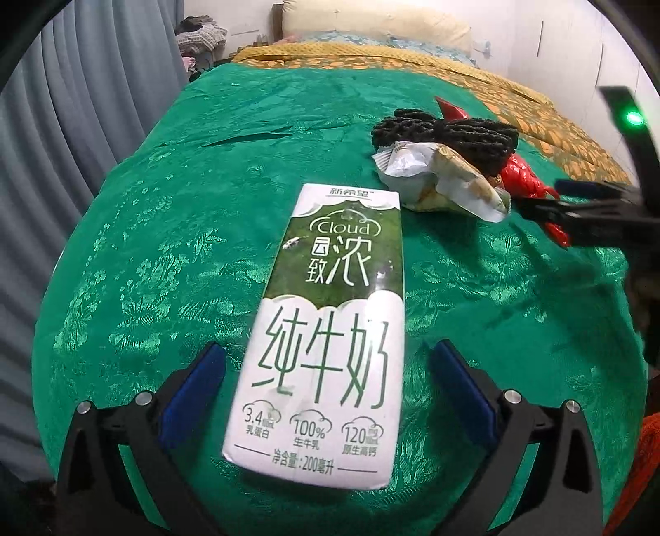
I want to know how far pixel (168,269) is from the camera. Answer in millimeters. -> approximately 139 mm
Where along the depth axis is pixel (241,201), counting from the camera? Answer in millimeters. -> approximately 175 mm
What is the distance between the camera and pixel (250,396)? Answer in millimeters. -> approximately 65 mm
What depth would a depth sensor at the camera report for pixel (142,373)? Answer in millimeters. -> approximately 100 mm
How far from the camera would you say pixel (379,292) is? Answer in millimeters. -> approximately 83 mm
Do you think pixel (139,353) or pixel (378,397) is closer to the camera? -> pixel (378,397)
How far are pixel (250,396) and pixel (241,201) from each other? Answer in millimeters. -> approximately 149 mm
